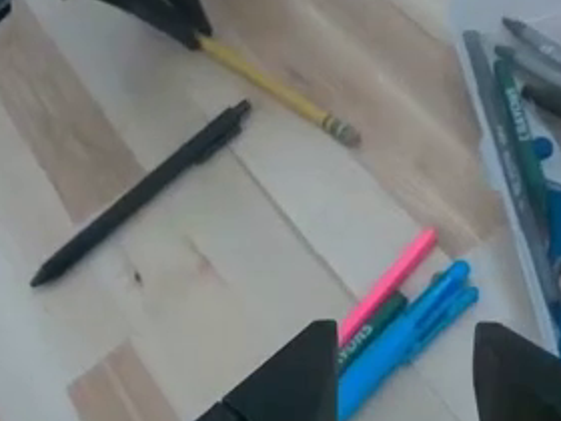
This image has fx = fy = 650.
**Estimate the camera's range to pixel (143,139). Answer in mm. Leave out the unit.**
370

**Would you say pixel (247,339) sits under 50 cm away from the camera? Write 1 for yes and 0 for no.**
1

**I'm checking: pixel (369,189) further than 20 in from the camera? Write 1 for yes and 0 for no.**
0

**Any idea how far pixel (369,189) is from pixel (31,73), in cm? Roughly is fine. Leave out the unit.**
23

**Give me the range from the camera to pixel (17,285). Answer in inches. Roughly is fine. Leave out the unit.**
14

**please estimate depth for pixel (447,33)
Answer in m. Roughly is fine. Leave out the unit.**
0.35

